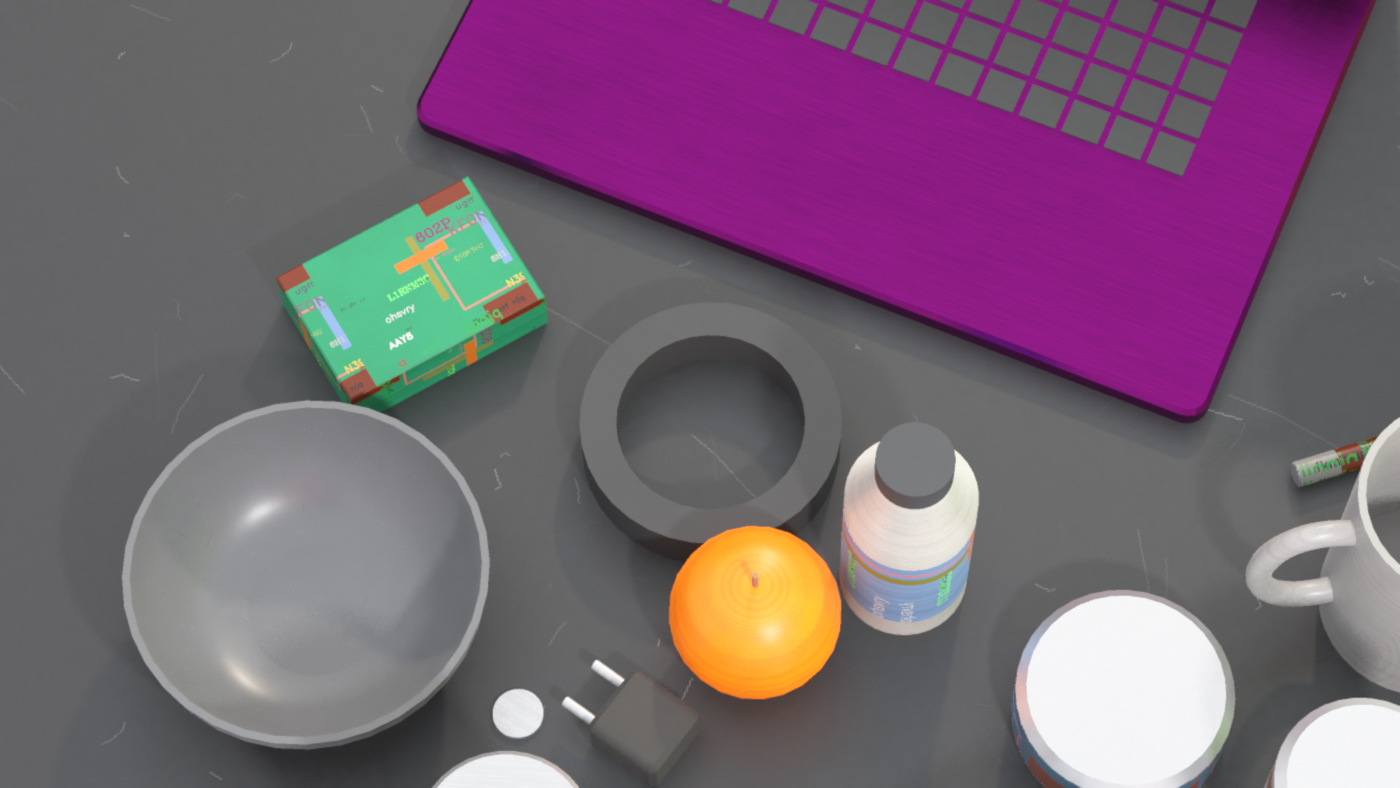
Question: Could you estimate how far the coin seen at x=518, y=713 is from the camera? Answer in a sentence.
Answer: The camera is 1.49 m from the coin seen at x=518, y=713.

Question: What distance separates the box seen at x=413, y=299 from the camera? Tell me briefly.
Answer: About 1.54 m from the camera.

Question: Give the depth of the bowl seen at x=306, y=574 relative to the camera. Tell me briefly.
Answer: About 1.51 m from the camera.

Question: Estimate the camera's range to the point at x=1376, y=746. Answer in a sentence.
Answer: It's 1.36 m away.

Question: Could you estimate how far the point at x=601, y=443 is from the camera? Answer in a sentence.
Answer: I'd say 1.51 m.

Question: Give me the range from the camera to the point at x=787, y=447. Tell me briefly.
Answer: Somewhere near 1.54 m.

